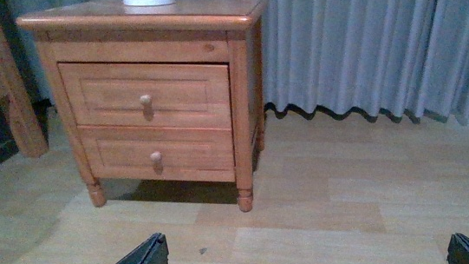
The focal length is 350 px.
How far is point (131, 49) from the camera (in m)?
0.720
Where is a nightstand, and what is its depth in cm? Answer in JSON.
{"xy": [157, 86], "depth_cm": 76.6}
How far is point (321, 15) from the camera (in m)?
1.109
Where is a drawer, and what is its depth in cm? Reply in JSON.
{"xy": [110, 95], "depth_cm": 77.8}
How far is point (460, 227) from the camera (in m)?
0.913
